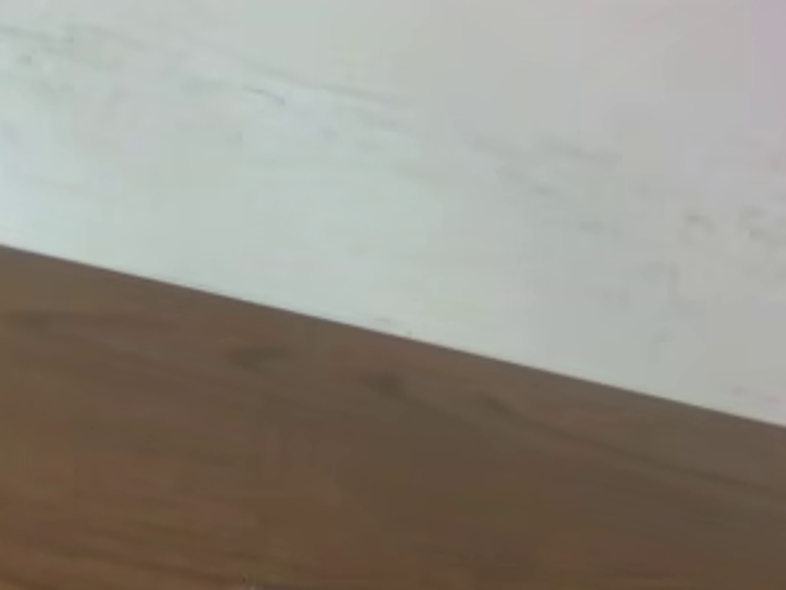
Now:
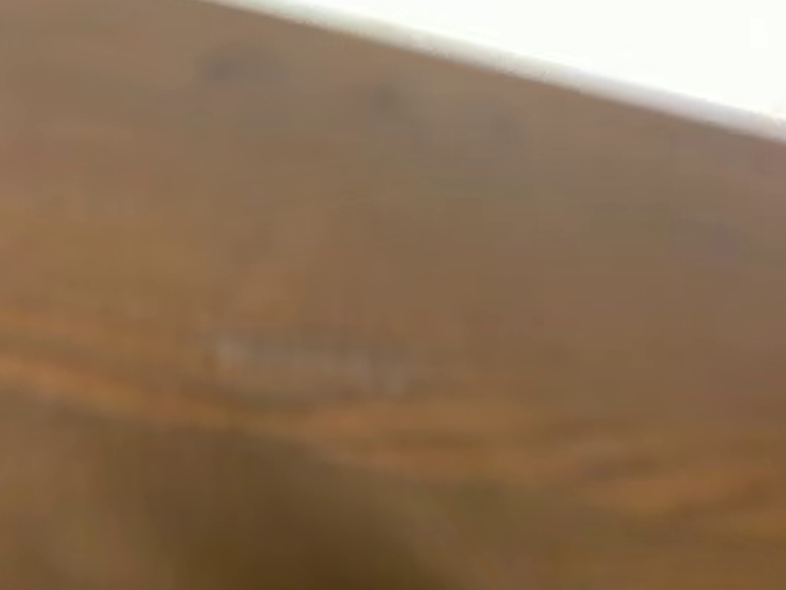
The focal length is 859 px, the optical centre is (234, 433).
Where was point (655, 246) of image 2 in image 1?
[643, 509]
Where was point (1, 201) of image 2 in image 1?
[56, 462]
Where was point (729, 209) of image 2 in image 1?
[708, 477]
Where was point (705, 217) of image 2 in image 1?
[687, 484]
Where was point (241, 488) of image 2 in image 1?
out of view
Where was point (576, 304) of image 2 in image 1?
[574, 560]
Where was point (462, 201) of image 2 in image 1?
[463, 468]
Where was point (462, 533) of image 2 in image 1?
out of view
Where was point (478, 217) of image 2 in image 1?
[479, 482]
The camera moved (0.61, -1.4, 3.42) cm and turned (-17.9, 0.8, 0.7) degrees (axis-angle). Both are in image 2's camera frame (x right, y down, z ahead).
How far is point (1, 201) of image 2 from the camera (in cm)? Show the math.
In image 1: (56, 462)
Lens distortion: small
Without the rotation = (56, 462) rotated by (17.9, -0.8, -0.7) degrees = (35, 189)
Parallax in x = 35 - 1 = 34 px
Pixels from centre = 35 - 234 = -199 px
Depth = (focal length * move right - pixels from centre * move ahead) / parallax = (859 * 0.61 - (-199) * 3.42) / 34 = (523.99 - (-680.58)) / 34 = 1204.57 / 34 = 35.4 cm
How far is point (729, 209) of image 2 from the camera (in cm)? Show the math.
In image 1: (708, 477)
Lens distortion: small
Without the rotation = (708, 477) rotated by (17.9, -0.8, -0.7) degrees = (707, 198)
Parallax in x = 707 - 729 = -22 px
Pixels from centre = 707 - 234 = 473 px
Depth = (focal length * move right - pixels from centre * move ahead) / parallax = (859 * 0.61 - 473 * 3.42) / (-22) = (523.99 - 1617.66) / (-22) = -1093.67 / (-22) = 49.7 cm
